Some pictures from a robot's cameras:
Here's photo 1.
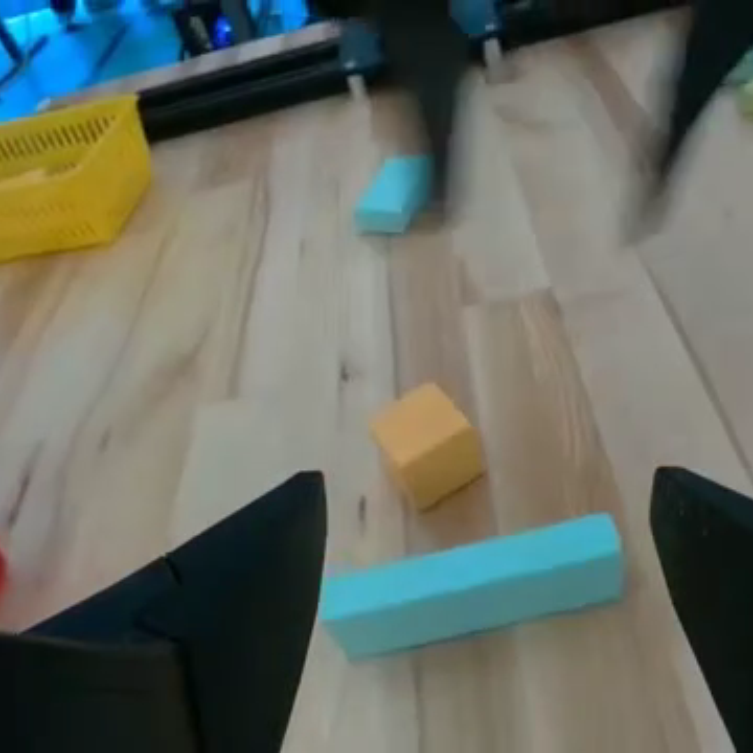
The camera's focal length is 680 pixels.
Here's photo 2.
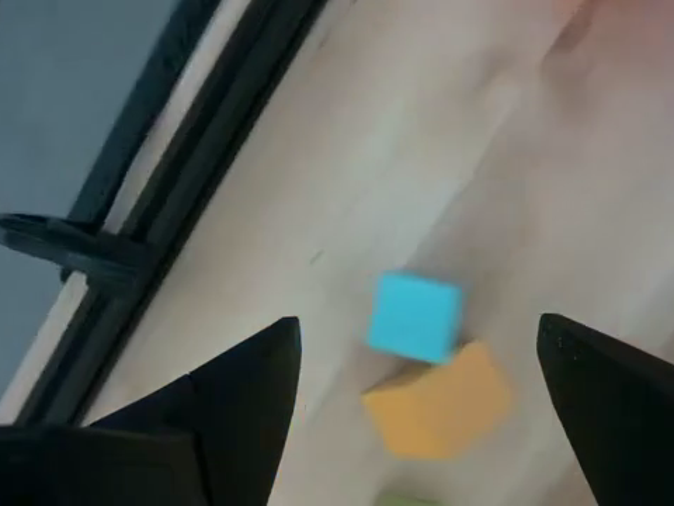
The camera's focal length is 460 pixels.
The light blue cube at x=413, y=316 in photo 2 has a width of 3 centimeters.
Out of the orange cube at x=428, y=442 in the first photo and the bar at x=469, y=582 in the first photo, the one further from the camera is the orange cube.
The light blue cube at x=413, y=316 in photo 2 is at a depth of 17 centimeters.
